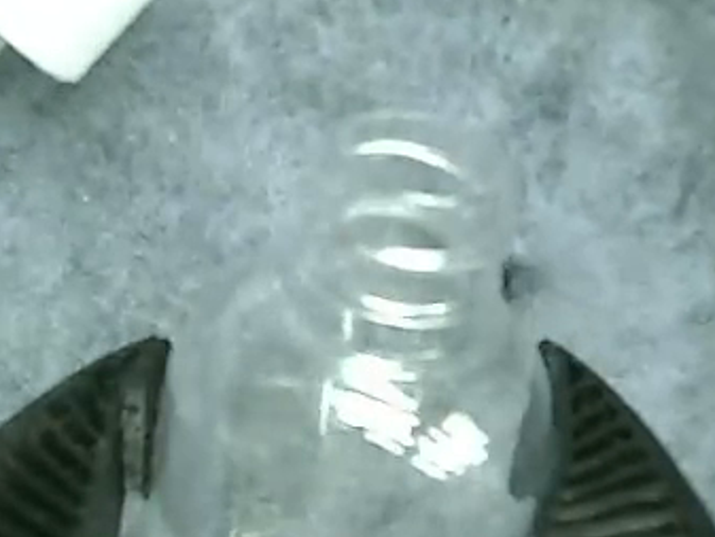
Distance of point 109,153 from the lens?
about 130 mm
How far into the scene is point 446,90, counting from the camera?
about 131 mm
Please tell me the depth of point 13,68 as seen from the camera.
about 125 mm
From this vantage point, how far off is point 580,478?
about 105 mm
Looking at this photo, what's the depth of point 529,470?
about 111 mm
